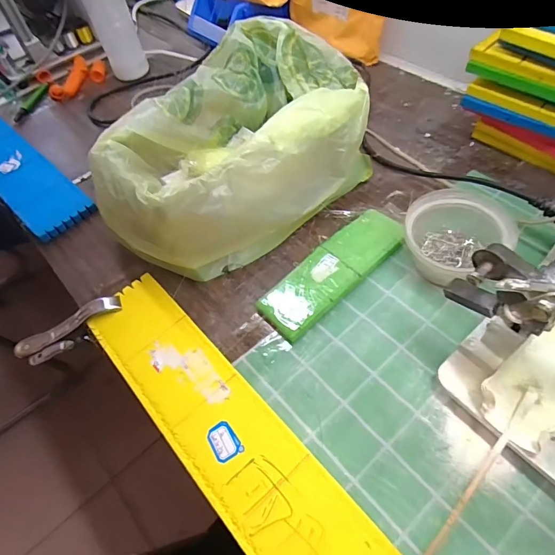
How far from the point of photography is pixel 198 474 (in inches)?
12.67

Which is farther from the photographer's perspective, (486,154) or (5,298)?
(5,298)

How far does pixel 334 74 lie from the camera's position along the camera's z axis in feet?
1.538

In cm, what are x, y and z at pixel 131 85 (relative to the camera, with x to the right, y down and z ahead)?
(-25.3, -33.1, 69.1)

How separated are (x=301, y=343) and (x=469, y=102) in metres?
0.361

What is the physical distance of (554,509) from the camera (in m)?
0.294

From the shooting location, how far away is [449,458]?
31.8 cm

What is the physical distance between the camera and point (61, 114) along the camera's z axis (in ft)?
2.290

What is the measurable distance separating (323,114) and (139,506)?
0.964 metres

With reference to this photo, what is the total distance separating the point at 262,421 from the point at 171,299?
0.162m

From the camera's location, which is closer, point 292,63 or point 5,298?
point 292,63

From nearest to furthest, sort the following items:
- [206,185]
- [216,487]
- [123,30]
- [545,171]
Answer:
[216,487] < [206,185] < [545,171] < [123,30]

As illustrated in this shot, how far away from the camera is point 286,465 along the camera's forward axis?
1.035 ft

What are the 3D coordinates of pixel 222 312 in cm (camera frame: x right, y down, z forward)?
(-5.7, 3.7, 41.7)

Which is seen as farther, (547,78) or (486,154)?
(486,154)

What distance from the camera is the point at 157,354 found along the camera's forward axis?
0.384 m

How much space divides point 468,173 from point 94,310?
460 millimetres

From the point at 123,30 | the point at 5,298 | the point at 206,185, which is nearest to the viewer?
the point at 206,185

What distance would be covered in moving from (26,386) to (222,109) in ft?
4.206

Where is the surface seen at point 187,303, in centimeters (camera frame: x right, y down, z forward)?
(-9.7, 2.8, 43.1)

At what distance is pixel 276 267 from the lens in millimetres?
445

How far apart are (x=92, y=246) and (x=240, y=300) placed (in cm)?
20.6

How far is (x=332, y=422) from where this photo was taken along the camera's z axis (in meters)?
0.342
